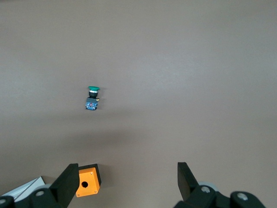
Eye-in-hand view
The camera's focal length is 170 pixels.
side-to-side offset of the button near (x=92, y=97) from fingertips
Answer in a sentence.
My estimate is 14.4 centimetres to the left.
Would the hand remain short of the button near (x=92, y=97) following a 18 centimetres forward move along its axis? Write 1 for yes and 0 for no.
1
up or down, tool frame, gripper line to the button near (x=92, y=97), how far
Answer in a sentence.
Shift 3.7 centimetres up to line up.
